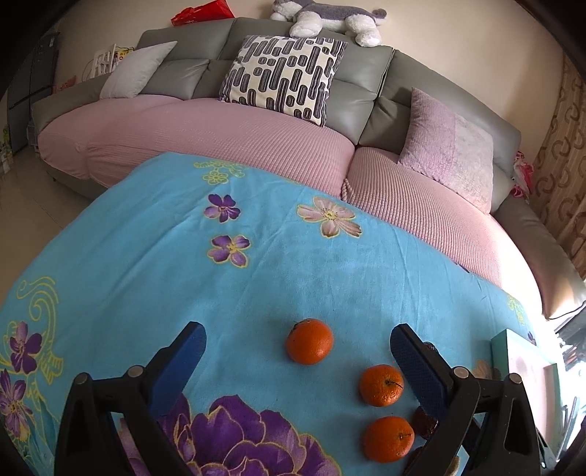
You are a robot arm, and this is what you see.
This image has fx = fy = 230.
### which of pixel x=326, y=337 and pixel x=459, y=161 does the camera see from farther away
pixel x=459, y=161

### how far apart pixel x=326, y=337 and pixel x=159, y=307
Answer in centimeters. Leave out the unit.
13

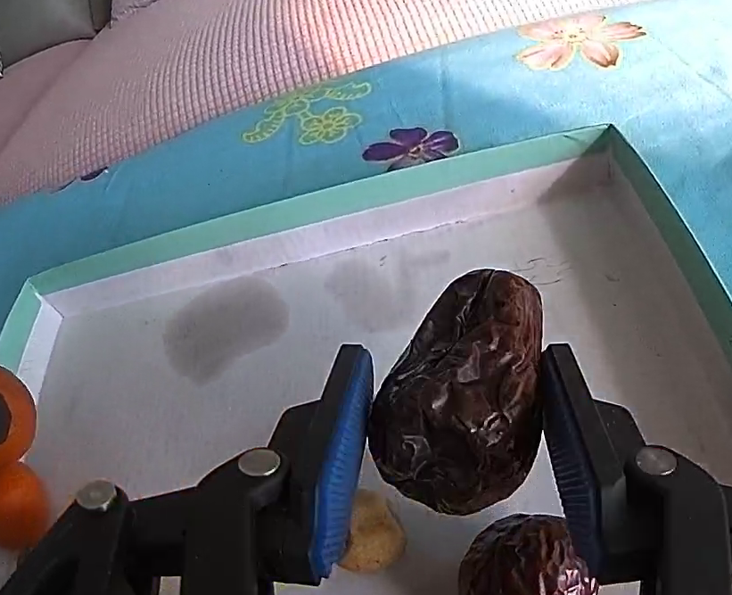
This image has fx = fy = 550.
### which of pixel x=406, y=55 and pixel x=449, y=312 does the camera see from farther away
pixel x=406, y=55

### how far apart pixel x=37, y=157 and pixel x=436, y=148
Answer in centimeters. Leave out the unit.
39

